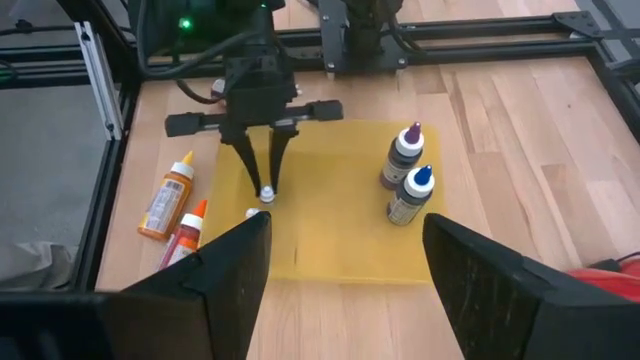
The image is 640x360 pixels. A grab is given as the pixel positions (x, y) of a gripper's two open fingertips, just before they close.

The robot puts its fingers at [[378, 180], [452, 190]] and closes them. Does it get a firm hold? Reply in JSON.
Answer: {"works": true}

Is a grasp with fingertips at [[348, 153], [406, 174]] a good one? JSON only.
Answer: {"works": false, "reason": "finger_hits_object"}

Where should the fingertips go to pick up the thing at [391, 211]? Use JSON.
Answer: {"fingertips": [[392, 190], [438, 193]]}

